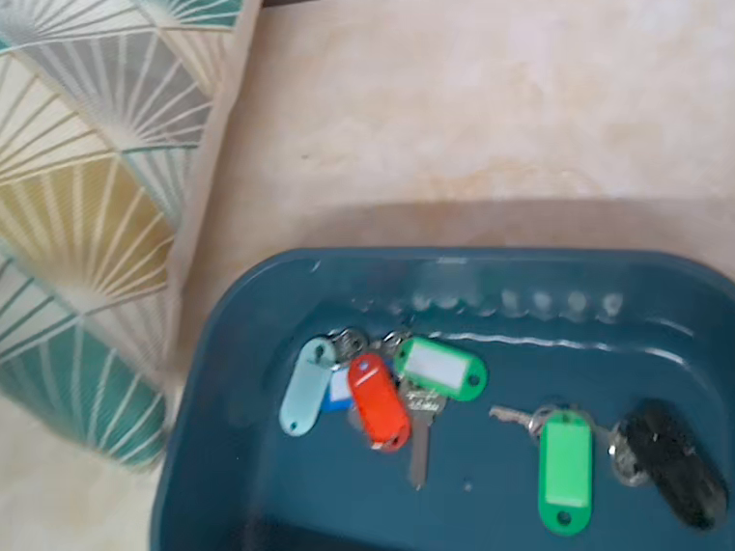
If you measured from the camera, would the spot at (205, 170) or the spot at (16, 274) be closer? Comparing the spot at (205, 170) and the spot at (16, 274), the smaller distance from the camera belongs to the spot at (16, 274).
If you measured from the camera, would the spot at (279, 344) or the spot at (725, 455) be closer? Comparing the spot at (279, 344) and the spot at (725, 455), the smaller distance from the camera belongs to the spot at (725, 455).
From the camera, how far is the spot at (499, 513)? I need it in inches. Relative to the camera, the spot at (499, 513) sits at a depth of 12 in.
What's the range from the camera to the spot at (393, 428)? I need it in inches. The camera is separated from the spot at (393, 428) by 13 in.
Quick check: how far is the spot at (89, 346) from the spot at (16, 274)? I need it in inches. The estimated distance from the spot at (16, 274) to the spot at (89, 346) is 2 in.
